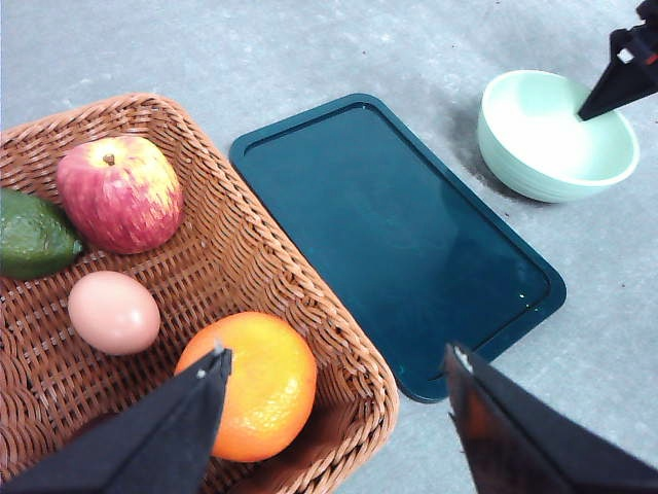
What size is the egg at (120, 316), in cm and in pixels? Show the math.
Real size ≈ 5.5 cm
Edge pixels: (70, 291), (156, 334)
Size in the image = sqrt((156 - 70)^2 + (334 - 291)^2) = 96 px
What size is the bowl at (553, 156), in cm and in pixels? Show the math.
Real size ≈ 13.6 cm
Edge pixels: (478, 120), (637, 160)
Size in the image = sqrt((637 - 478)^2 + (160 - 120)^2) = 164 px
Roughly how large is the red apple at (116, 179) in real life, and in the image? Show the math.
Real size ≈ 7.6 cm
Edge pixels: (103, 139), (140, 251)
Size in the image = sqrt((140 - 103)^2 + (251 - 139)^2) = 118 px
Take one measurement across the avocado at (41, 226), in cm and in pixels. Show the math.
Real size ≈ 4.8 cm
Edge pixels: (41, 199), (41, 276)
Size in the image = 276 - 199 = 77 px
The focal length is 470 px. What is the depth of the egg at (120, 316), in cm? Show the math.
Distance = focal length * real size / size in the image = 470 * 5.5 / 96 = 26.9 cm
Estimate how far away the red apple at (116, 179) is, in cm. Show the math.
Distance = focal length * real size / size in the image = 470 * 7.6 / 118 = 30.3 cm
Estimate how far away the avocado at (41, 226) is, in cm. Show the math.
Distance = focal length * real size / size in the image = 470 * 4.8 / 77 = 29.3 cm
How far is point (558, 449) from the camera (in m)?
0.079
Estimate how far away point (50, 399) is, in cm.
27.2
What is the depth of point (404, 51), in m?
0.525
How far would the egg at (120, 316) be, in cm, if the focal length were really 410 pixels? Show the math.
Distance = focal length * real size / size in the image = 410 * 5.5 / 96 = 23.5 cm
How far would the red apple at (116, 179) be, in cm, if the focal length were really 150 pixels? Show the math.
Distance = focal length * real size / size in the image = 150 * 7.6 / 118 = 9.7 cm
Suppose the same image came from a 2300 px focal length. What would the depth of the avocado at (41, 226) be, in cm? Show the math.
Distance = focal length * real size / size in the image = 2300 * 4.8 / 77 = 143.4 cm
